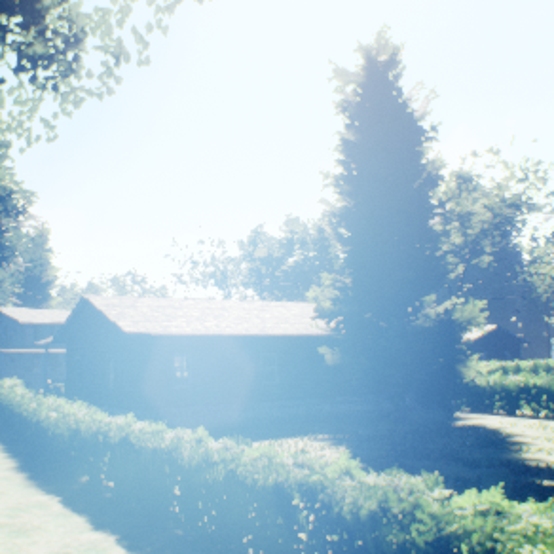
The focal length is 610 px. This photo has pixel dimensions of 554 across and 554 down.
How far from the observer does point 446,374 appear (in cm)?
3183

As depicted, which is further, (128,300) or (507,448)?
(128,300)

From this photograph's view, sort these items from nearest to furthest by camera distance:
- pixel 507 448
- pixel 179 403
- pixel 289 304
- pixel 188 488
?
pixel 188 488 → pixel 507 448 → pixel 179 403 → pixel 289 304

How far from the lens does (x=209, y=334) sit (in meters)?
28.3

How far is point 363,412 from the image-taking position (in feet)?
114

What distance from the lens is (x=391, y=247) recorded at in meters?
31.6

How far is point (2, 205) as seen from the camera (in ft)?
121

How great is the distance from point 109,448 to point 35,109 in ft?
30.1

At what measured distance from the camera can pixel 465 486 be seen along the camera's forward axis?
52.8ft

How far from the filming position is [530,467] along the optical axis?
62.2 feet

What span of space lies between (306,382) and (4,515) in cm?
2080

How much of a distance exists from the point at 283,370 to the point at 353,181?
34.0ft

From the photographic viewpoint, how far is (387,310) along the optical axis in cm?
3090

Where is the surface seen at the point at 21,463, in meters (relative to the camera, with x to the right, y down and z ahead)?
(-8.62, 6.24, 19.87)

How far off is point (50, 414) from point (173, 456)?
954 centimetres

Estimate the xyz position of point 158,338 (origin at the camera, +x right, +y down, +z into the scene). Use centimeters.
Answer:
(-564, 284, 2805)

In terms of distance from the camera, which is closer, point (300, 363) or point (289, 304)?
point (300, 363)

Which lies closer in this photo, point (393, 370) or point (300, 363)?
point (393, 370)

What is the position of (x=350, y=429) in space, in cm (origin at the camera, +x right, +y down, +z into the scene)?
(320, 695, 2854)

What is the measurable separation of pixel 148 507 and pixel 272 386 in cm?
1881

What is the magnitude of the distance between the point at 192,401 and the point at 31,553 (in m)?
18.0

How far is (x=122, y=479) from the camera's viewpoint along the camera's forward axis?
46.3 ft

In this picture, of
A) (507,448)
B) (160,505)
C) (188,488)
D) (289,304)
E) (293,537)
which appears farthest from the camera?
(289,304)
